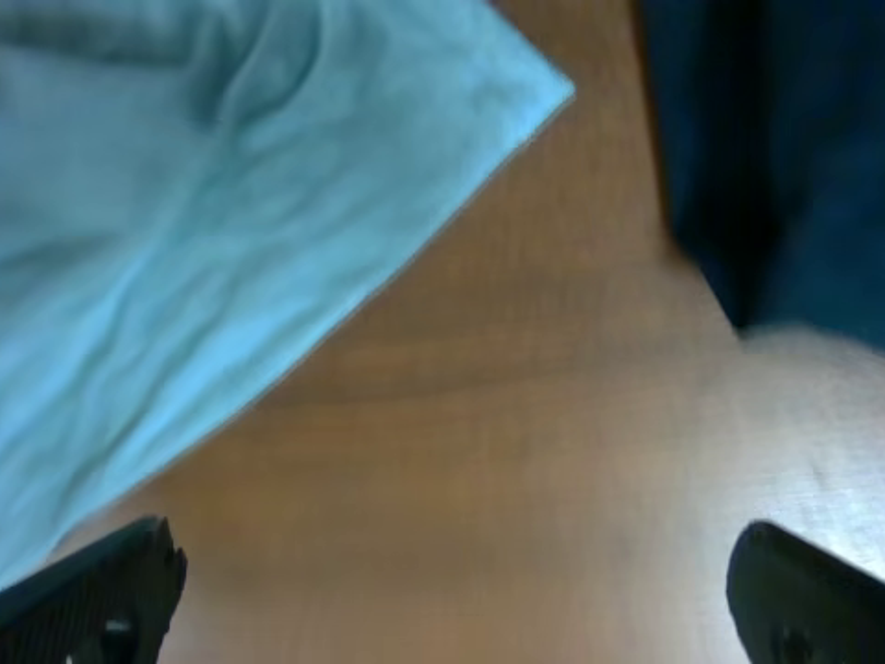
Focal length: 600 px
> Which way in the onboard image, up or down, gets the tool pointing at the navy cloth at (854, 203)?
Up.
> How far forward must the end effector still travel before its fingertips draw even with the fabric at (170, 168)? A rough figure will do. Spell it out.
Thirteen centimetres.
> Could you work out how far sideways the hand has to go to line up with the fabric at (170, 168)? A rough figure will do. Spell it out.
Left by nine centimetres.
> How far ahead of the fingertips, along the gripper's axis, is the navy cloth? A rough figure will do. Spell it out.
Seven centimetres.
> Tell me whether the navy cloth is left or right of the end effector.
Right.
